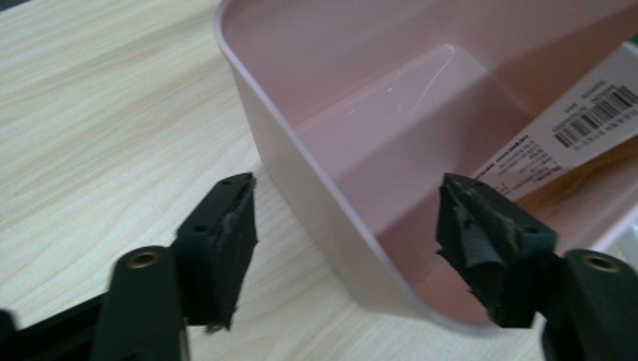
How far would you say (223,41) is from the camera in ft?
0.423

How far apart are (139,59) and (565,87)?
337mm

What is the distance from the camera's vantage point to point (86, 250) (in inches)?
8.54

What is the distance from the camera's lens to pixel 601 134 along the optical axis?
136 mm

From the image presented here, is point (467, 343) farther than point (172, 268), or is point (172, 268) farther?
point (467, 343)

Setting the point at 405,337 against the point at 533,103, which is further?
the point at 533,103

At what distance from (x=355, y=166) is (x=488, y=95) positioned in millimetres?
134

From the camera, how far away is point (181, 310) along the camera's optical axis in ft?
0.186

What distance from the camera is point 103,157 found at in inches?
9.51

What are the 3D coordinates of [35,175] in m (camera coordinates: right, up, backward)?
(-0.205, 0.004, -0.234)

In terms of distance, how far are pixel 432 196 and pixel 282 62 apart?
141 millimetres

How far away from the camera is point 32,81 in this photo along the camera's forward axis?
0.263 meters

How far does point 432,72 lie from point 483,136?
6.9cm

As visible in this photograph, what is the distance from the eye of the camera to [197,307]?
72 mm

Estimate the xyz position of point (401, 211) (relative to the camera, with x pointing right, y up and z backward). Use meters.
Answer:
(0.059, -0.022, -0.234)

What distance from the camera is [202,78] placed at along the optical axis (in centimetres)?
27.0

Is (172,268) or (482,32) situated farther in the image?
(482,32)

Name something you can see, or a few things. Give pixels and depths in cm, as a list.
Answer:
- carton (571,128): 14.5 cm
